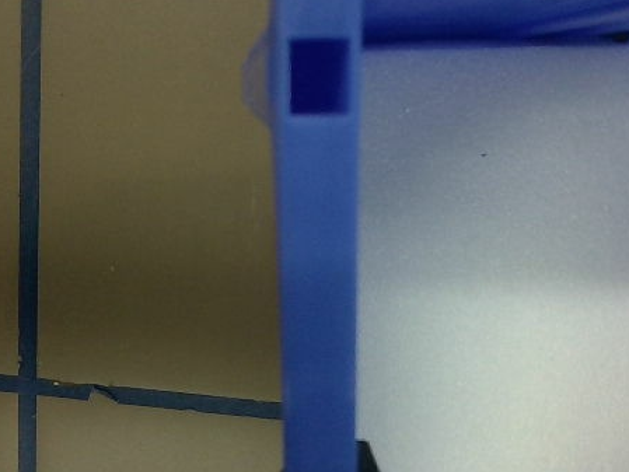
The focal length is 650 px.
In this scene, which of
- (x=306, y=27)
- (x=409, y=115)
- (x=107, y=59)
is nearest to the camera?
(x=306, y=27)

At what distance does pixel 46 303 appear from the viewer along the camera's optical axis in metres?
0.34

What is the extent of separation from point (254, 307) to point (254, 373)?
36mm

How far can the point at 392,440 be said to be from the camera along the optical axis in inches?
11.78

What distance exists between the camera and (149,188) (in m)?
0.33

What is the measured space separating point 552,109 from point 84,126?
219 mm

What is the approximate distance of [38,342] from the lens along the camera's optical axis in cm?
34.1

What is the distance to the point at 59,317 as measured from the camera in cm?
33.9

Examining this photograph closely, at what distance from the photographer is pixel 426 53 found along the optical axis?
10.24 inches

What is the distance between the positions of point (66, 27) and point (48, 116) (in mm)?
45

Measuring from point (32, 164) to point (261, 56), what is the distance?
129 millimetres

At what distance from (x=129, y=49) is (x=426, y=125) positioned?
0.15 meters

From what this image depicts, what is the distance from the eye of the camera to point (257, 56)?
317 mm

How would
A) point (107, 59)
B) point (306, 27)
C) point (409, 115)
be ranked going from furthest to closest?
1. point (107, 59)
2. point (409, 115)
3. point (306, 27)

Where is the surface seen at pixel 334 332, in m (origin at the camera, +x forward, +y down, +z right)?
(0.107, 0.016, 0.003)

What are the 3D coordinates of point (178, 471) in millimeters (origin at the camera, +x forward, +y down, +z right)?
(352, 130, -75)

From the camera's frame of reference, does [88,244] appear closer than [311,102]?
No

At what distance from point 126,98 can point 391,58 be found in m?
0.14

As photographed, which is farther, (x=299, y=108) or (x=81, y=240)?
(x=81, y=240)

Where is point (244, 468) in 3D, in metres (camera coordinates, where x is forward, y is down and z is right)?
(0.351, 0.127, -0.038)

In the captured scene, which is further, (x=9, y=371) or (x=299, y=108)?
(x=9, y=371)

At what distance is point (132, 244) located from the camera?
0.33 metres

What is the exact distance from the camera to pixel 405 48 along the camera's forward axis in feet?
0.85
